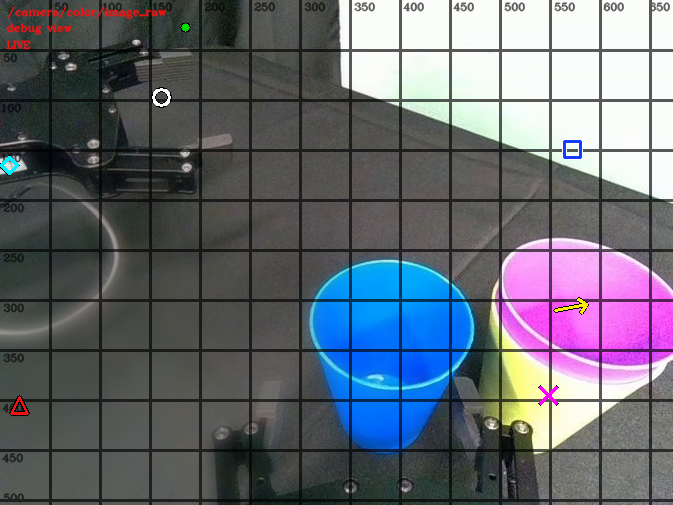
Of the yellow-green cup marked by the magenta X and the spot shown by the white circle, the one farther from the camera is the spot shown by the white circle.
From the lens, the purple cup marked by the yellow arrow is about 0.186 m away.
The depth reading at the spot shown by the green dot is 0.648 m.
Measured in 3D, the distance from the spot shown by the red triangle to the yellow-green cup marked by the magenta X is 0.267 m.
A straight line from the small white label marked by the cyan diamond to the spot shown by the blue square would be 0.681 m long.
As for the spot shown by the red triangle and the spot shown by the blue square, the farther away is the spot shown by the blue square.
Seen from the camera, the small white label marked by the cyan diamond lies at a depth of 0.200 m.
